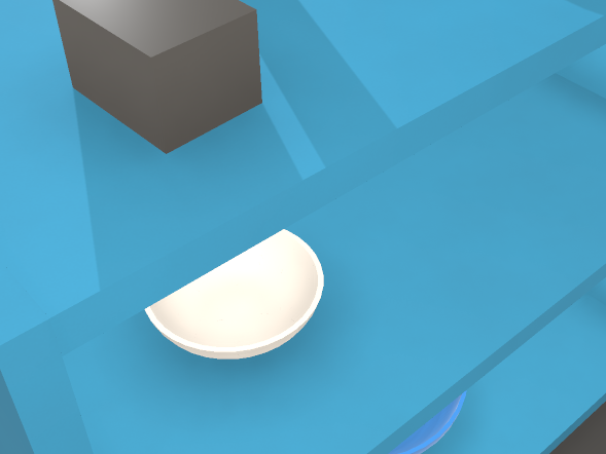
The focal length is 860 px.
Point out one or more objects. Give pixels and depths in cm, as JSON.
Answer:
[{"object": "block", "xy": [161, 50], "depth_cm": 25.9}, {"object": "bowl", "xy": [245, 301], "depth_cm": 48.7}]

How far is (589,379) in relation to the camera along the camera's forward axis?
2.233 feet

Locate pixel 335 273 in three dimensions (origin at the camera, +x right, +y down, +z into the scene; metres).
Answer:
(0.020, 0.028, 0.507)

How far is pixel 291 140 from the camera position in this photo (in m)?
0.286

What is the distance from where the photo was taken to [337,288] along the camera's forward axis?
49.8cm

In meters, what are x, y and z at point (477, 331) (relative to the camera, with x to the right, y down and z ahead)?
(0.097, 0.058, 0.472)

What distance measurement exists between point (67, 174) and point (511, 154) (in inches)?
15.12

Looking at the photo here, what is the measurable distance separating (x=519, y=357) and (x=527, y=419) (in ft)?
0.197

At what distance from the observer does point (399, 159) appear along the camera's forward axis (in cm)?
30.1

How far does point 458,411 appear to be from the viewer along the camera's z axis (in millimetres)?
610

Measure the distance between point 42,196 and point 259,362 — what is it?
217 millimetres

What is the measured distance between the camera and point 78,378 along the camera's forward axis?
455 mm

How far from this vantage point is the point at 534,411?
660 millimetres

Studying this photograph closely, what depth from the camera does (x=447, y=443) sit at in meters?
0.641
